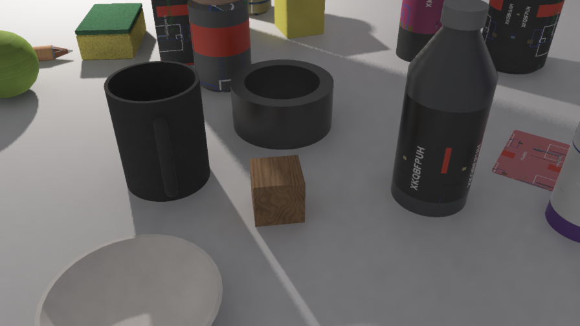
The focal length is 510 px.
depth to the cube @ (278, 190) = 39.1 centimeters
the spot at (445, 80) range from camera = 35.4 centimeters
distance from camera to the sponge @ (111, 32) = 64.6 centimeters
